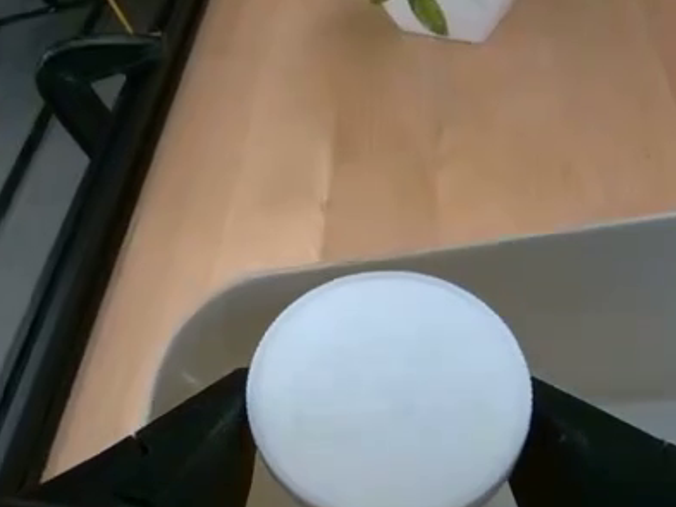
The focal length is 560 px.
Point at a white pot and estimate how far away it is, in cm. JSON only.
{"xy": [484, 11], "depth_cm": 25.0}
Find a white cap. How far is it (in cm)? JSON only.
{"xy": [387, 396], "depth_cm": 8.8}
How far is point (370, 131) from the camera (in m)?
0.253
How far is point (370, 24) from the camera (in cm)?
29.7
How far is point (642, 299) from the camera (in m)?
0.125
